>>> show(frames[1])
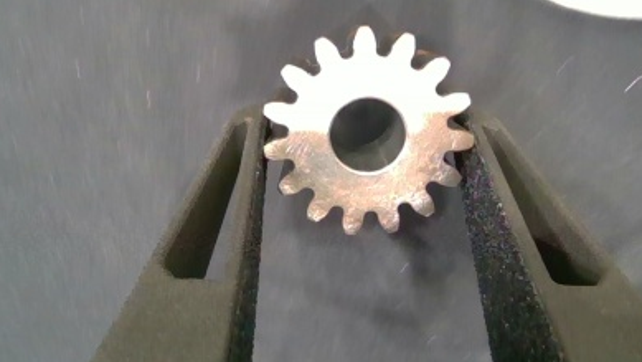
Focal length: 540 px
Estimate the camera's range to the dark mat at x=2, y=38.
About 14.1 cm.
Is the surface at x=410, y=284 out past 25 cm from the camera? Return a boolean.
False
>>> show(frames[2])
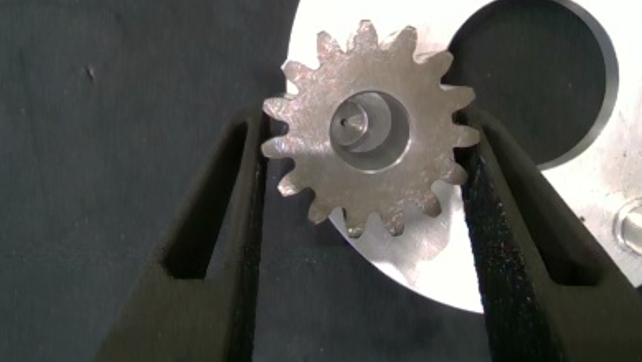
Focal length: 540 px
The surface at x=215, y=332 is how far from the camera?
About 7.0 cm.
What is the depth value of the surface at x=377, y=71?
About 10.4 cm.
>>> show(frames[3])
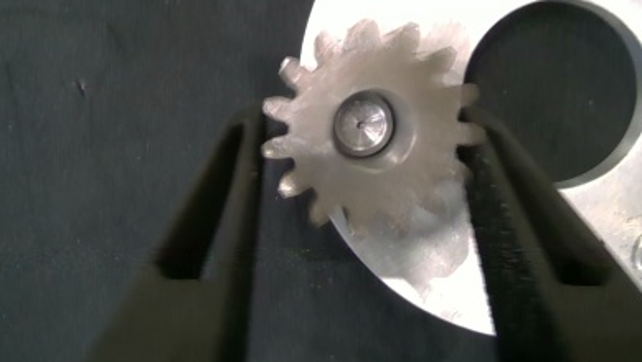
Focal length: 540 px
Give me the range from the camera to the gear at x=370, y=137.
About 11.9 cm.
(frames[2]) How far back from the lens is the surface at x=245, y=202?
About 8.9 cm.
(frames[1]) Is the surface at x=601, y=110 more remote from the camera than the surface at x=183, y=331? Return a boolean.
True
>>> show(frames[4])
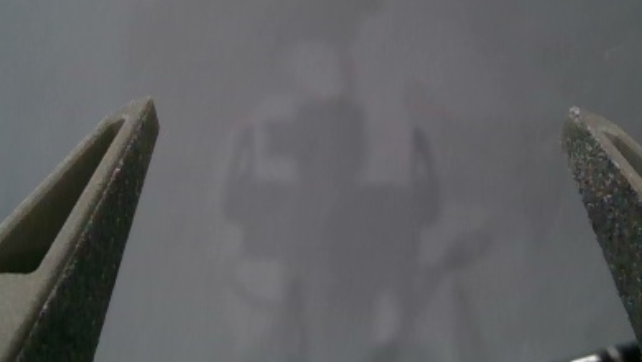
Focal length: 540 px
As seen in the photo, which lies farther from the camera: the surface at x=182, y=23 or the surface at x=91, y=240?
The surface at x=182, y=23.
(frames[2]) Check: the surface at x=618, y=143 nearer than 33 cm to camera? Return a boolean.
True
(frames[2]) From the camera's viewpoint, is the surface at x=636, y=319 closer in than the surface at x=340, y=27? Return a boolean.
True
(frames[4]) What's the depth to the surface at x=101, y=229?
About 9.2 cm.
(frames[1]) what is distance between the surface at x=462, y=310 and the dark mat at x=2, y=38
About 15.4 cm.
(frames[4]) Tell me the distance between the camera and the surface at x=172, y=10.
About 31.9 cm.
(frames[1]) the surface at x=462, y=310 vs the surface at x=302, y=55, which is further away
The surface at x=462, y=310.
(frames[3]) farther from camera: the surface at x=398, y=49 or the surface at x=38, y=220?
The surface at x=38, y=220.
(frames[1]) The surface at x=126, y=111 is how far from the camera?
About 14.8 cm.
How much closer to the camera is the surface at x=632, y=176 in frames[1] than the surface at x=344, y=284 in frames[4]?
19.4 cm.
